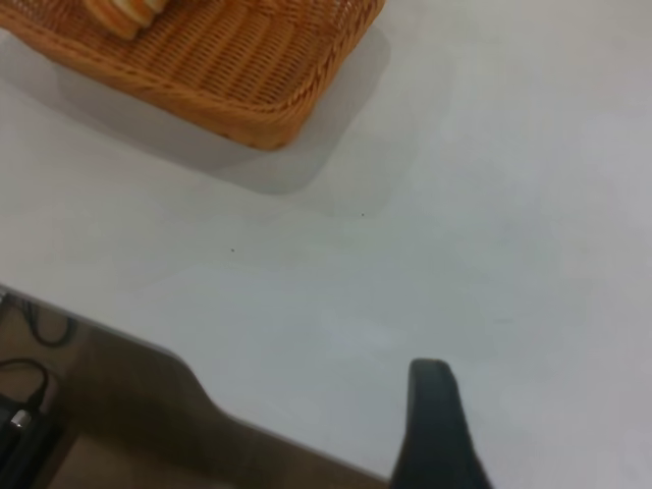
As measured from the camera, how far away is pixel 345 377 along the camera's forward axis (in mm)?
415

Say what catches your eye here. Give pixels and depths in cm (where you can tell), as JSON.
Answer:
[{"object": "basket", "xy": [235, 72], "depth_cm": 51.1}, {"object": "bread", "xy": [128, 13]}, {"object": "table", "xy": [489, 204], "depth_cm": 47.8}]

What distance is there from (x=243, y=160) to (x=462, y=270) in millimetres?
187

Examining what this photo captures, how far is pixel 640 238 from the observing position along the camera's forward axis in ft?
1.547

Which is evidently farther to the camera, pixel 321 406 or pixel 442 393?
pixel 321 406

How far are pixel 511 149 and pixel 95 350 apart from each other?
42.30 inches

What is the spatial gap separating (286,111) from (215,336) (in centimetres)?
15.8

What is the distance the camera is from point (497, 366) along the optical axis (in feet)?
1.392

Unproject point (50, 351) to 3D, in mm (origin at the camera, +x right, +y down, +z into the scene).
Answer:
(-569, 216, 1317)

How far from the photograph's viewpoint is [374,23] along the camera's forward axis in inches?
21.72

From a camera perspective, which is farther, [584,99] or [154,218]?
[584,99]

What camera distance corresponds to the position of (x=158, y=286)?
0.437 meters

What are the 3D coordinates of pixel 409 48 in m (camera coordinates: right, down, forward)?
(0.077, -0.175, 0.542)

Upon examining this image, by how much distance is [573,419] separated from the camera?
41.1cm

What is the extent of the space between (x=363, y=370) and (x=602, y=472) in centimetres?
16.4

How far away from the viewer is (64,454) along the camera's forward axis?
4.059 feet

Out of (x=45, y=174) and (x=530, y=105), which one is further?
(x=530, y=105)

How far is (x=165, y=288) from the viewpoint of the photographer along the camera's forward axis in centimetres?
43.6
